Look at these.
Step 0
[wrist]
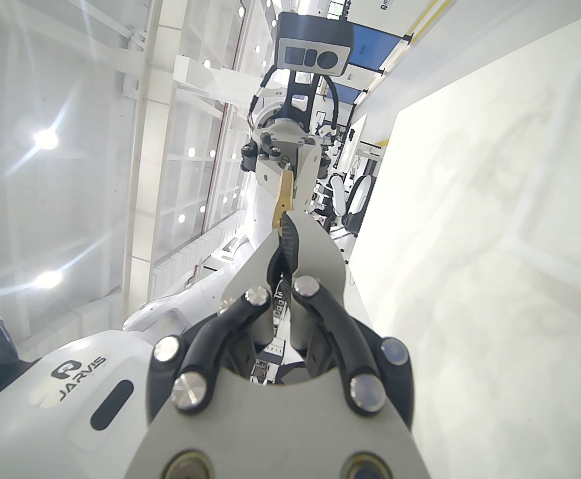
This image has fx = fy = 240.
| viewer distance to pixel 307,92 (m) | 0.3 |
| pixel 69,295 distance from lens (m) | 3.1 |
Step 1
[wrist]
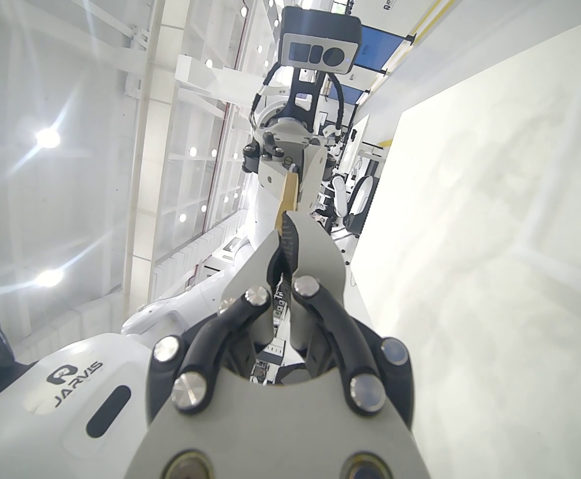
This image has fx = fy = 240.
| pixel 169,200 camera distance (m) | 4.3 |
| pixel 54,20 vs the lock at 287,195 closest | lock at 287,195 |
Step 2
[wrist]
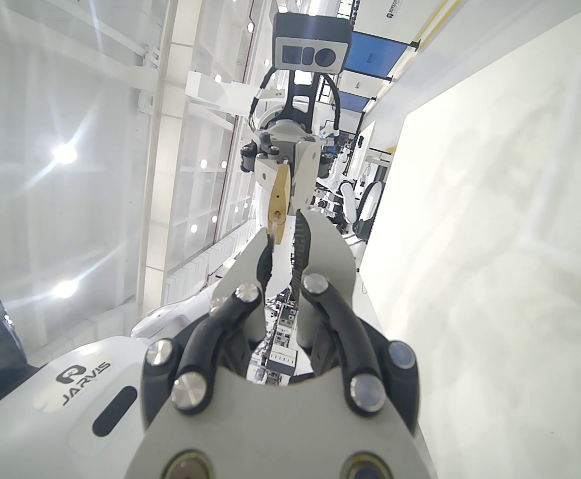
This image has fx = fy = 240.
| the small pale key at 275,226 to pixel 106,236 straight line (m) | 4.1 |
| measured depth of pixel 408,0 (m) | 2.7 |
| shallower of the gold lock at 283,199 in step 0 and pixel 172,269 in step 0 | gold lock at 283,199 in step 0 |
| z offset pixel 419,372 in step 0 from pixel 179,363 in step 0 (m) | 0.3 |
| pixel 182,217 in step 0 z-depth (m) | 4.9 |
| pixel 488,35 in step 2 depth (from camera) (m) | 1.6 |
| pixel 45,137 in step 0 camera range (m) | 2.2 |
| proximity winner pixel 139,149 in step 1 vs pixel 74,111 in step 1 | pixel 74,111 in step 1 |
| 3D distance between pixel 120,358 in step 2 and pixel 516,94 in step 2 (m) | 0.7 |
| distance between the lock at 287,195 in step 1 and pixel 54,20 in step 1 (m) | 3.6 |
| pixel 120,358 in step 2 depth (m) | 0.3 |
